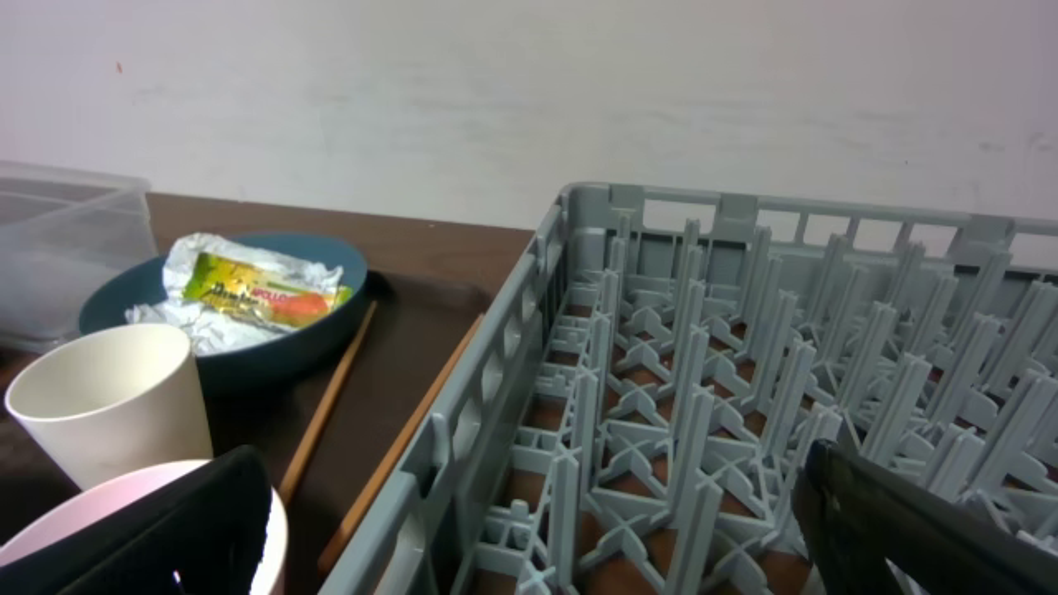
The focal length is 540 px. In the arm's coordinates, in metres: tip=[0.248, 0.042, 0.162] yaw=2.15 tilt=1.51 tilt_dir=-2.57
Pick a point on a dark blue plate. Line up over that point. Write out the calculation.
Dark blue plate: at (255, 366)
Where the gripper would land: below the picture
Gap right in the picture: about -0.181 m
Gap up in the picture: about 0.222 m
Picture right, in the arm's axes = (cos(yaw), sin(yaw)) = (cos(2.15), sin(2.15)) = (-0.547, 0.837)
Picture up, in the arm's axes = (-sin(yaw), cos(yaw)) = (-0.837, -0.547)
Move = gap right * picture right + gap up * picture up = -0.181 * (-0.547, 0.837) + 0.222 * (-0.837, -0.547) = (-0.087, -0.273) m
New position = tip + move = (0.248, 0.042) + (-0.087, -0.273) = (0.161, -0.231) m
Distance to move = sqrt((-0.087)^2 + (-0.273)^2) = 0.287 m
Lined up before moving (within 0.02 m)? 0.287 >= 0.02, so no
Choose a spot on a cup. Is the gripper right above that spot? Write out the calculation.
Cup: at (116, 432)
Where the gripper would land: below the picture
Gap right in the picture: about -0.184 m
Gap up in the picture: about 0.113 m
Picture right, in the arm's axes = (cos(yaw), sin(yaw)) = (cos(2.15), sin(2.15)) = (-0.547, 0.837)
Picture up, in the arm's axes = (-sin(yaw), cos(yaw)) = (-0.837, -0.547)
Move = gap right * picture right + gap up * picture up = -0.184 * (-0.547, 0.837) + 0.113 * (-0.837, -0.547) = (0.006, -0.216) m
New position = tip + move = (0.248, 0.042) + (0.006, -0.216) = (0.254, -0.174) m
Distance to move = sqrt(0.006^2 + (-0.216)^2) = 0.216 m
Lined up (within 0.02 m)? 0.216 >= 0.02, so no
